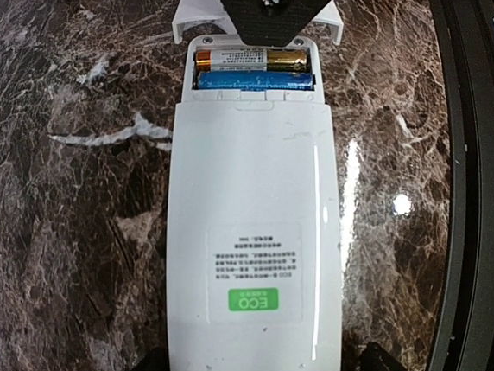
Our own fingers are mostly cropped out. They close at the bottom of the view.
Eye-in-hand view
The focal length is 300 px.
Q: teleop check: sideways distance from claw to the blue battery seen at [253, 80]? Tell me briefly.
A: Looks like 0.005 metres to the left.
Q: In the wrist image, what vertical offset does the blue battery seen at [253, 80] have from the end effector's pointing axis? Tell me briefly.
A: 0.087 metres up in the wrist view.
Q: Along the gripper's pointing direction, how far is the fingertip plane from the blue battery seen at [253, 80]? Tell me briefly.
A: It's 0.048 metres.
